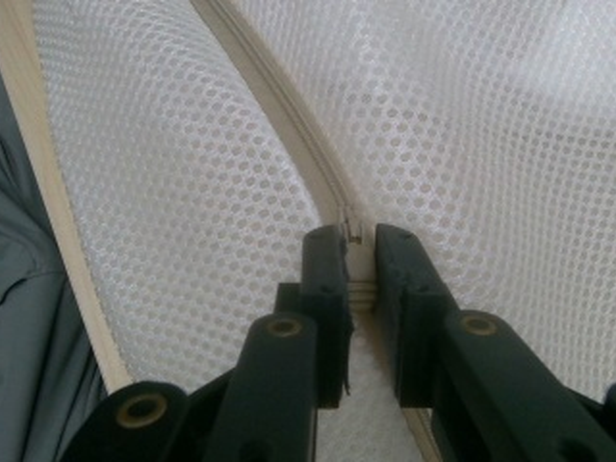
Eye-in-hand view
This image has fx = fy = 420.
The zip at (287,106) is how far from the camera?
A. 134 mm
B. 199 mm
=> A. 134 mm
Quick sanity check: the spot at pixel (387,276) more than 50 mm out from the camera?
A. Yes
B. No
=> A. Yes
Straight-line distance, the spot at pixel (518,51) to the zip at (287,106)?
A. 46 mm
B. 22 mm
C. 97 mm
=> C. 97 mm
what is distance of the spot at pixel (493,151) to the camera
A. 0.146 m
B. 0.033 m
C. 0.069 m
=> A. 0.146 m
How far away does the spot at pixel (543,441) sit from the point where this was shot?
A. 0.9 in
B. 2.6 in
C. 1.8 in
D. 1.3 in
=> C. 1.8 in
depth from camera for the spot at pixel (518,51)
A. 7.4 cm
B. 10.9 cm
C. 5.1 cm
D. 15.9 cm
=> D. 15.9 cm
